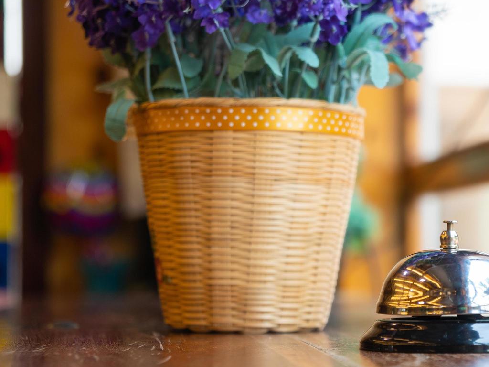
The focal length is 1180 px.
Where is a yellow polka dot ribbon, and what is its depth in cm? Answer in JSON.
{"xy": [250, 121], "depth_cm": 68.8}
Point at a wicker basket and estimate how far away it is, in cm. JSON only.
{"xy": [248, 208], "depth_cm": 69.3}
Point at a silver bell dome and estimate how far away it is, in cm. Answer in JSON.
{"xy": [450, 284], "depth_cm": 57.7}
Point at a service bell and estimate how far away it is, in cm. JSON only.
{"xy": [451, 305], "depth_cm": 57.4}
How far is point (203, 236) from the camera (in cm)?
69.7
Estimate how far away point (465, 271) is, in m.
0.582
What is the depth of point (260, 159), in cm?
69.2
